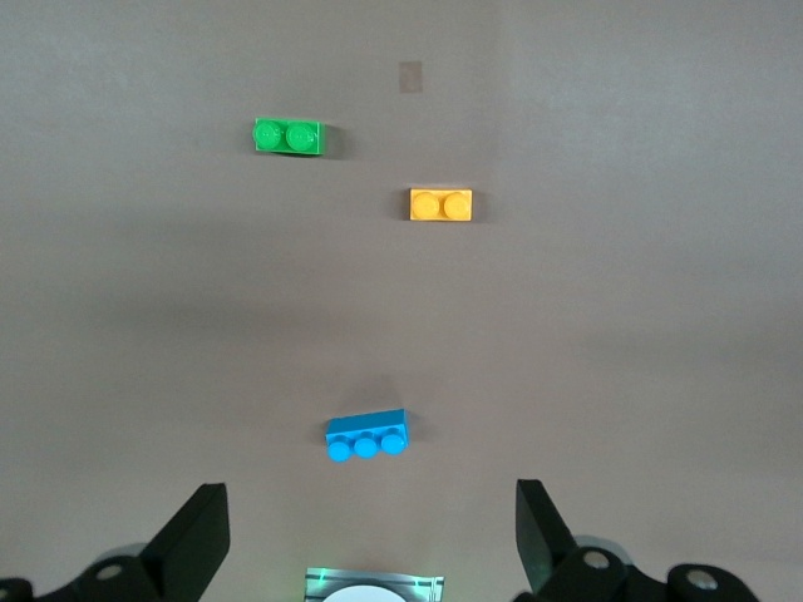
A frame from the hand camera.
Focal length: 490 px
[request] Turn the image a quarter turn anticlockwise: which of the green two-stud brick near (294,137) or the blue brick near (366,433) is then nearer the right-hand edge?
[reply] The blue brick
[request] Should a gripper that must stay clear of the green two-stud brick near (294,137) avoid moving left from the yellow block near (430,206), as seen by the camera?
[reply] Yes
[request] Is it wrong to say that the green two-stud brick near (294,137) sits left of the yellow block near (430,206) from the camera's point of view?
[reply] No
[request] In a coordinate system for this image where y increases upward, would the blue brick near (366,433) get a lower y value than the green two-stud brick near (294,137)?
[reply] Yes
